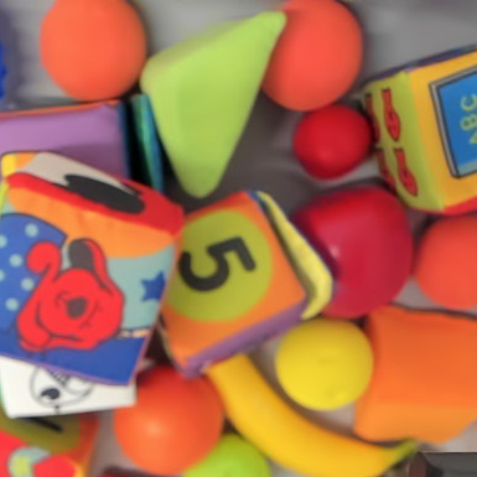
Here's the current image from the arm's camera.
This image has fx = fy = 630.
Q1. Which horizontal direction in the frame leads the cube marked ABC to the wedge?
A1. left

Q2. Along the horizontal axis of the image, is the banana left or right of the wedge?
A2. right

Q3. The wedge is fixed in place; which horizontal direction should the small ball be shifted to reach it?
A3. left

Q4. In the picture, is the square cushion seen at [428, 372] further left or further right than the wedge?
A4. right

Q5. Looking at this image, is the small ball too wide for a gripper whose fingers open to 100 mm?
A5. no

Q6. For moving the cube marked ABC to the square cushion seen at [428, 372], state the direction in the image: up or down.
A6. down

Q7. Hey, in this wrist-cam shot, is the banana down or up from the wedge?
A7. down

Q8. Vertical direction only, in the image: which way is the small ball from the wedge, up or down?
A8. down

